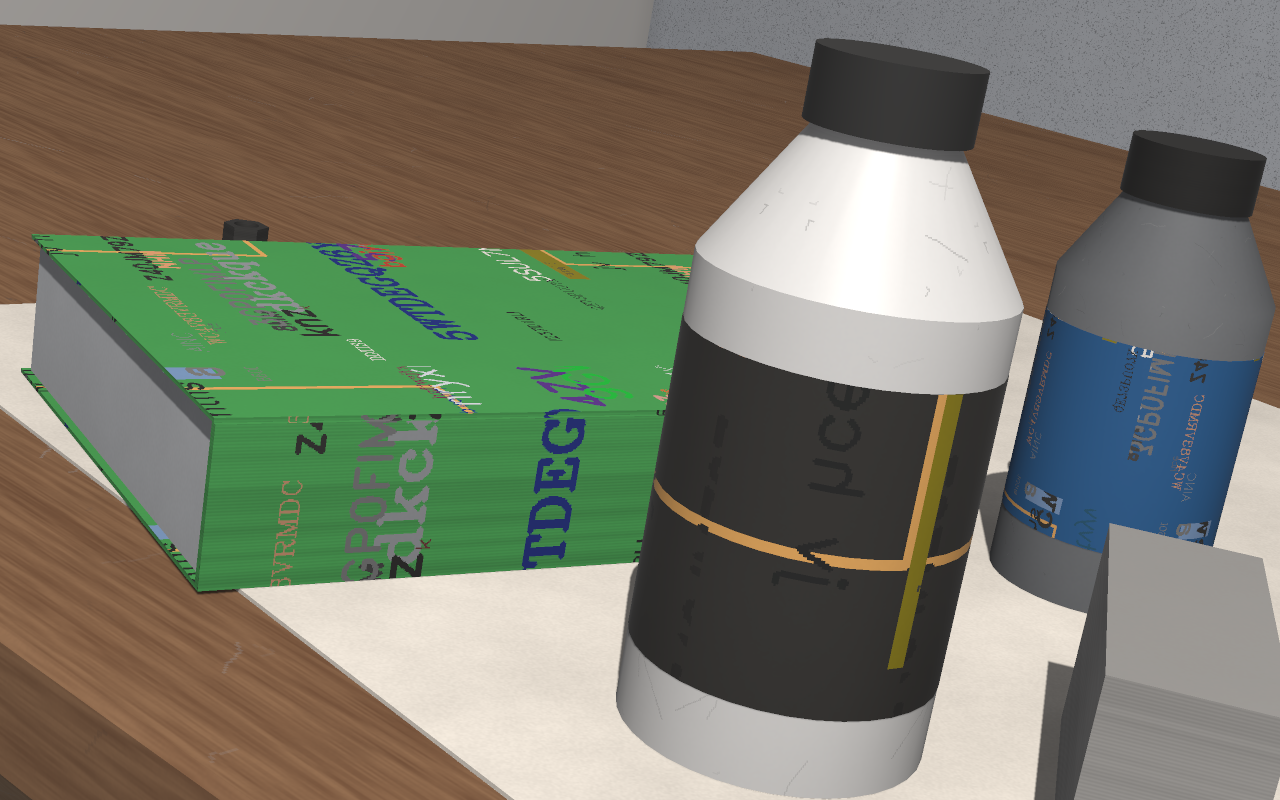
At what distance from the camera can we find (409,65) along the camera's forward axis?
1.118 meters

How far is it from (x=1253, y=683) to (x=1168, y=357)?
133 mm

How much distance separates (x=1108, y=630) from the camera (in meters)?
0.327

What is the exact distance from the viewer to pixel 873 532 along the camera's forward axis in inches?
12.99

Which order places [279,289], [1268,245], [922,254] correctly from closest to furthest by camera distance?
[922,254]
[279,289]
[1268,245]

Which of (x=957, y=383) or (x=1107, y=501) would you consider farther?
(x=1107, y=501)

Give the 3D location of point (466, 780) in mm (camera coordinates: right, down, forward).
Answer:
(-29, 64, 331)

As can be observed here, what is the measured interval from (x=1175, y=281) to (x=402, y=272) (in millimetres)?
193

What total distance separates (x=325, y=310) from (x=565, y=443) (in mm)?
78

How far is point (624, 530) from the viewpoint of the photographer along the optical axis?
43.3 centimetres

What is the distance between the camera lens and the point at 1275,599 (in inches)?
19.08

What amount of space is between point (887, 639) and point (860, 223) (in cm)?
7.2

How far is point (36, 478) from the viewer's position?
42.9 cm

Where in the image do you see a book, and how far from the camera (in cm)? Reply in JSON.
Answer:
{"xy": [363, 400], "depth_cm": 40.0}

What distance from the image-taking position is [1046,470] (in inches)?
17.88

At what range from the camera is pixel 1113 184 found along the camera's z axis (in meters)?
1.127

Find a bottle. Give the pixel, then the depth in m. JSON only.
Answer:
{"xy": [1140, 369], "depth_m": 0.437}

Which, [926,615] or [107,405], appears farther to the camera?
[107,405]

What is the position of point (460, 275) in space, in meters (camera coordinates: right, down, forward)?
(-0.047, -0.032, 0.514)
